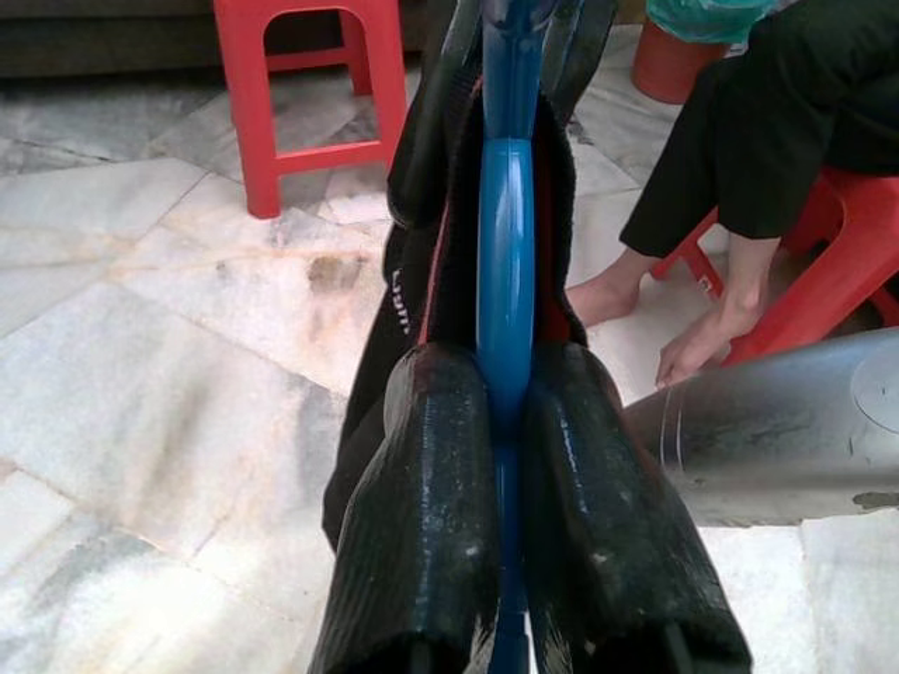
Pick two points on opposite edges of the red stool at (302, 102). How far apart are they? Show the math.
Actual size ≈ 30.3 cm
Edges: (232, 110), (405, 92)
Size in the image = √((405 − 232)² + (110 − 92)²) = 174 px
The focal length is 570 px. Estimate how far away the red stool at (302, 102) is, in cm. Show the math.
Depth = focal length × actual size / size in the image = 570 × 30.3 / 174 = 99.3 cm
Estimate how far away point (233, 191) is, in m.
1.139
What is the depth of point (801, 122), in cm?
65.1
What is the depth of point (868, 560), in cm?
86.5
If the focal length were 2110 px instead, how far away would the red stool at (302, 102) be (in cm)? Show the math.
Depth = focal length × actual size / size in the image = 2110 × 30.3 / 174 = 367.4 cm
